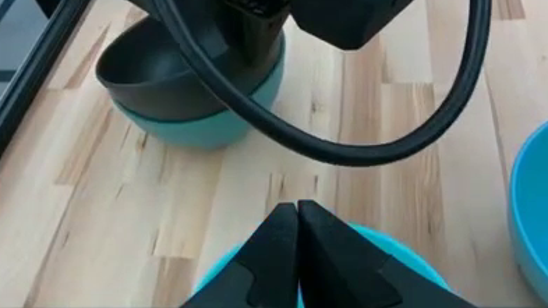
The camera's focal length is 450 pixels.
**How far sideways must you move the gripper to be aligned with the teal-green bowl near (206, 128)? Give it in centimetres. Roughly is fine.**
5 centimetres to the left, roughly.

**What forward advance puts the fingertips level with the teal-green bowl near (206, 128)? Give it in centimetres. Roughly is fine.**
About 24 centimetres, forward only.

